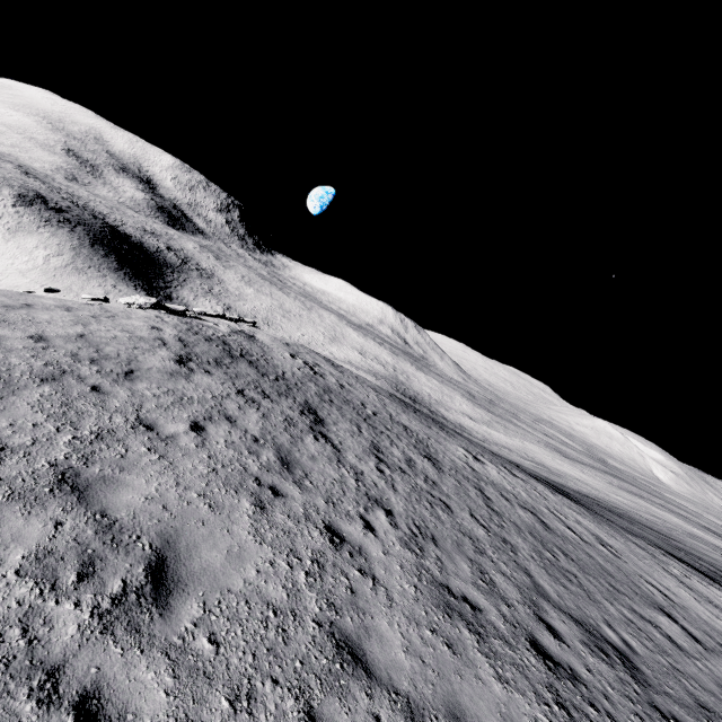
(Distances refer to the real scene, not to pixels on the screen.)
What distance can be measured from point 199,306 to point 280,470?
7892 cm

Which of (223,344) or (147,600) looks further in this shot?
(223,344)

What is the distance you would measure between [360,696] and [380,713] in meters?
0.26

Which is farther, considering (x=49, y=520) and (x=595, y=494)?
(x=595, y=494)

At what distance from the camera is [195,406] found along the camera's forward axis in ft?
28.2

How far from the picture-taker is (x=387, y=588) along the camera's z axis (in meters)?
5.86

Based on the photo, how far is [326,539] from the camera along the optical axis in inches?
247

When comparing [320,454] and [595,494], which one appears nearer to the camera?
[320,454]

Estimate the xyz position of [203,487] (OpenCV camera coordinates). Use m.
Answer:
(-2.60, 2.09, 5.95)

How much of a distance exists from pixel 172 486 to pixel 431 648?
4500 mm

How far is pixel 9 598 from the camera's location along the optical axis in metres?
3.23

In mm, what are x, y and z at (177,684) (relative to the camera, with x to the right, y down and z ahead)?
(-1649, 2908, 3248)

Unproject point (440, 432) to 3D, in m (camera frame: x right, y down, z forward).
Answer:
(4.61, 4.15, 20.94)

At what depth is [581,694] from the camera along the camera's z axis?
577 cm

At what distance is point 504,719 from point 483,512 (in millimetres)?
7201

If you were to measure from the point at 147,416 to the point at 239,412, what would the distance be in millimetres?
2605

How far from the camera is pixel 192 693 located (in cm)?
324

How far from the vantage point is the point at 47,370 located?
6965 millimetres

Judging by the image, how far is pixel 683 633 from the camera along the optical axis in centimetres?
1026

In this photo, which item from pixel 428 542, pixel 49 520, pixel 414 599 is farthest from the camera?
pixel 428 542

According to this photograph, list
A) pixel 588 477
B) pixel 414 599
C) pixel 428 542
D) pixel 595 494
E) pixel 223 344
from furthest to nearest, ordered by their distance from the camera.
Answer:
pixel 588 477 → pixel 595 494 → pixel 223 344 → pixel 428 542 → pixel 414 599

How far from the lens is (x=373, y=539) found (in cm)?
699

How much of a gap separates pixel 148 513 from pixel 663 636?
41.8 feet
